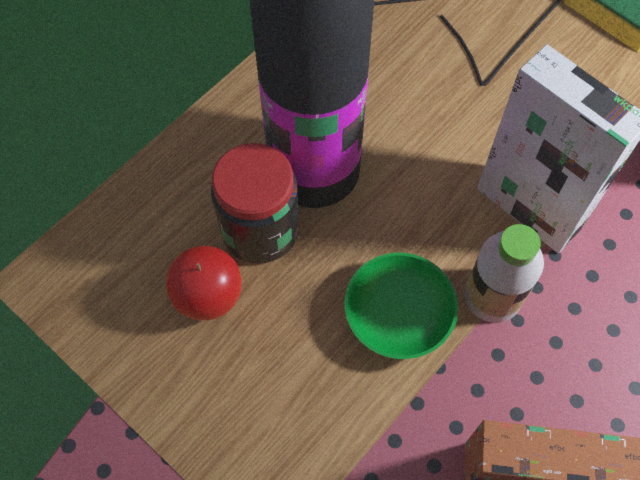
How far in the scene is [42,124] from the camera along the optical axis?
1.677 meters

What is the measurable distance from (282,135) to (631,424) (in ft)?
1.237

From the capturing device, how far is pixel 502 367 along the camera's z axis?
70.7 centimetres

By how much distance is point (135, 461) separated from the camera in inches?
26.50

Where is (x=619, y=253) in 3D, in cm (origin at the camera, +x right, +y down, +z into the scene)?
(27.4, 1.2, 75.3)

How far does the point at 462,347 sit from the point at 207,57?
1.197 meters

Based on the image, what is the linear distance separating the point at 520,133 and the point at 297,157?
18.4 centimetres

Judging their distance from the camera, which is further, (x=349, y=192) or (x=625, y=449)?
(x=349, y=192)

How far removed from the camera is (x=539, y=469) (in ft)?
1.928

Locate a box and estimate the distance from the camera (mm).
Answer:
[558, 147], 643 mm

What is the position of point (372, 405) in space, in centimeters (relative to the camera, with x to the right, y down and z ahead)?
(4.4, 13.9, 69.2)

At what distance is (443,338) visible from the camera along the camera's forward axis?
2.271 ft

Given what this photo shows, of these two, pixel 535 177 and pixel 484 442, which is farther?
pixel 535 177

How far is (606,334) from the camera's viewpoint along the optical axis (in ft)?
2.360

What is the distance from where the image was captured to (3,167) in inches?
64.31

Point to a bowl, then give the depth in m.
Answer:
(401, 305), 0.726 m

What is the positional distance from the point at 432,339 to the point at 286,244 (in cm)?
15.2

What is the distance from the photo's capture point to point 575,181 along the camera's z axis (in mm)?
656

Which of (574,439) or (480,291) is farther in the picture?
(480,291)
